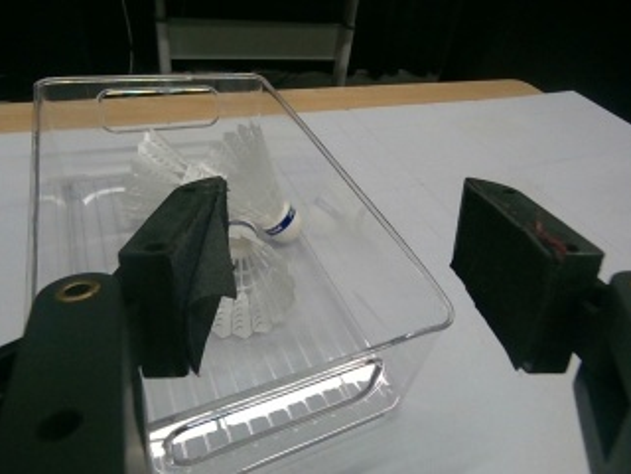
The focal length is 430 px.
**How far is the shuttlecocks @ (255, 186) to the bin @ (357, 194)? Use centimetres. A rough figure will do. Leave out the unit.**
8

**Is the surface at (219, 157) less than 20 centimetres out from the lens? True or false?**
false

**Seen from the camera, which is farther off, the surface at (521, 316) or the shuttlecocks @ (255, 186)?**
shuttlecocks @ (255, 186)

**Which is at a greater distance from the camera, the surface at (594, 429) or the bin @ (357, 194)?**
bin @ (357, 194)

**I'd like to know which is nearer the camera: the surface at (330, 162) or the surface at (466, 153).**
surface at (330, 162)

**Of the two, the surface at (624, 364) and the surface at (578, 28), which one is farther back?**
surface at (578, 28)

